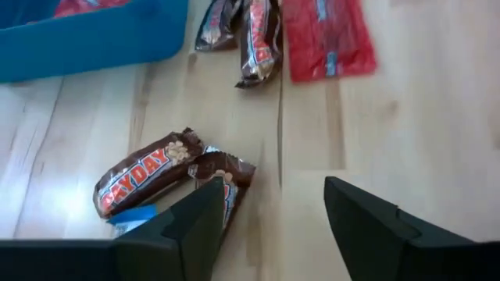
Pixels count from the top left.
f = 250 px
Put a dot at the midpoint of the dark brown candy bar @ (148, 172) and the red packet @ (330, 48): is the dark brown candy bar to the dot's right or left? Left
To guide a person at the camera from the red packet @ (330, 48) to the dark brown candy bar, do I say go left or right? Left
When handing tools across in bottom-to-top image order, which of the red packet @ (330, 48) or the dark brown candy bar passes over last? The red packet
